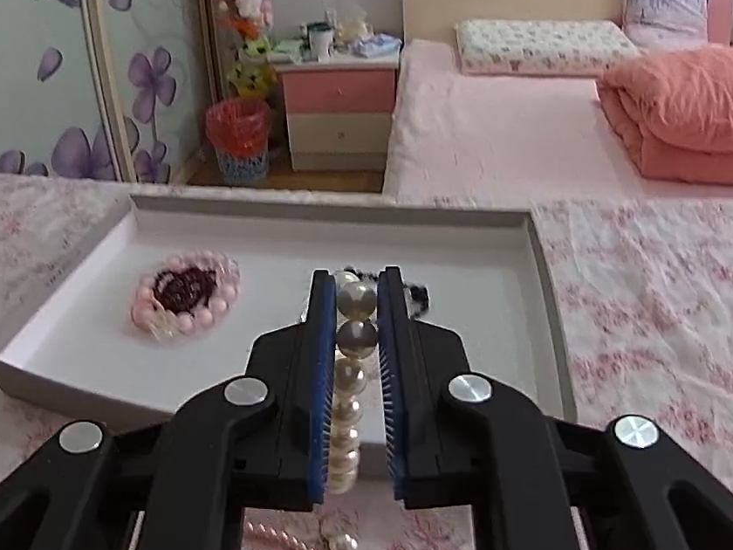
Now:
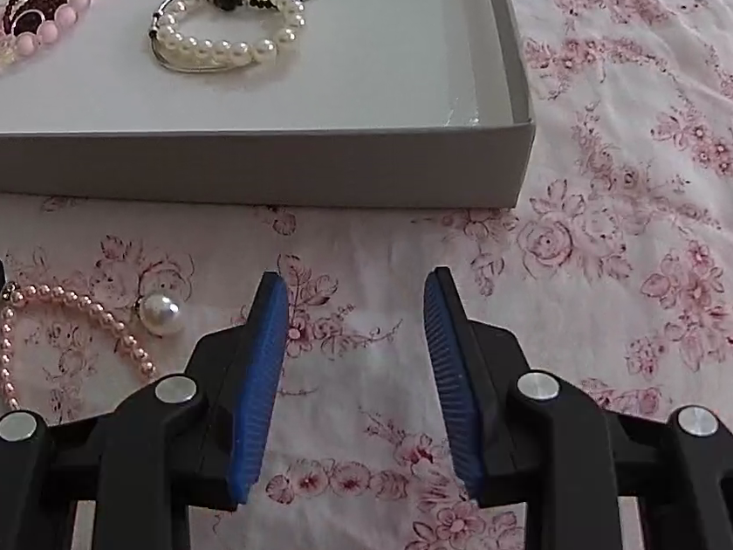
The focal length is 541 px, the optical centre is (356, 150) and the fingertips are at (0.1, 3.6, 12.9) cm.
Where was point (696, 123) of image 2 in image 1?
[687, 408]
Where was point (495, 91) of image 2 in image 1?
[550, 403]
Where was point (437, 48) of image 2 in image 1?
[510, 366]
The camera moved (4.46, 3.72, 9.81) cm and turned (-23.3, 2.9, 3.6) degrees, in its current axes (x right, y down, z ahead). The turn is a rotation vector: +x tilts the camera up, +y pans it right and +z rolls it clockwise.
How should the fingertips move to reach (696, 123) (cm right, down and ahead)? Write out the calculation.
Match in image 1: (687, 408)
Lens distortion: too large to triangulate
Depth by eye: about 17.6 cm
Right of the camera: about 13.0 cm
Down from the camera: about -1.0 cm
From the fingertips = (right, down, depth) - fingertips = (13.0, -1.0, 17.6) - (0.1, 3.6, 12.9) = (12.9, -4.6, 4.7) cm
Would closing now pinch that exact spot? no
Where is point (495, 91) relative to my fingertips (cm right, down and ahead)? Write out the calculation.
Match in image 1: (550, 403)
Lens distortion: too large to triangulate
Depth by eye: about 18.3 cm
Right of the camera = (x - centre x) * depth / focal length = (495 - 356) * 18.3 / 541 = 4.7 cm
Down from the camera = (y - centre y) * depth / focal length = (91 - 150) * 18.3 / 541 = -2.0 cm
From the fingertips = (right, down, depth) - fingertips = (4.7, -2.0, 18.3) - (0.1, 3.6, 12.9) = (4.6, -5.6, 5.4) cm
Would closing now pinch that exact spot? no
